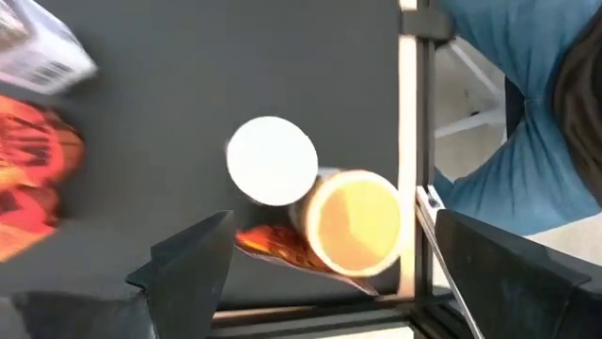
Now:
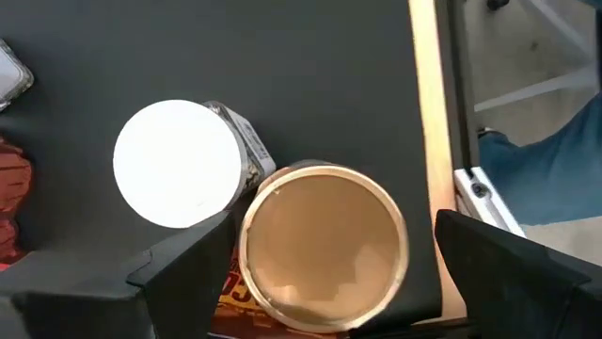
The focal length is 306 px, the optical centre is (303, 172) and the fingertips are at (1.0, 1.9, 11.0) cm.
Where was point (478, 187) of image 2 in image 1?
[431, 200]
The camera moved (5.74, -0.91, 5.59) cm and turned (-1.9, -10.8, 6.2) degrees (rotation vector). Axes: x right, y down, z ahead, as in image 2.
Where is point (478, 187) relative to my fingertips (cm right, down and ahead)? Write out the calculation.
Match in image 1: (431, 200)
Lens distortion: small
With the camera's turn undone = (431, 200) rotated by (1.9, 10.8, -6.2) degrees = (507, 173)
Disparity in x = 507 − 478 = 29 px
Pixels from centre = 507 − 303 = 204 px
Depth = (focal length × move right − pixels from centre × move ahead) / disparity = (306 × 5.74 − 204 × 5.59) / 29 = (1756.44 − 1140.36) / 29 = 616.08 / 29 = 21.2 cm
Right of the camera = (x − centre x) × depth / focal length = (478 − 303) × 21.2 / 306 = 12.1 cm
Down from the camera = (y − centre y) × depth / focal length = (187 − 172) × 21.2 / 306 = 1.0 cm
From the fingertips = (right, down, depth) − fingertips = (12.1, 1.0, 21.2) − (1.0, 1.9, 11.0) = (11.1, -0.9, 10.2) cm
Between the fingers? no
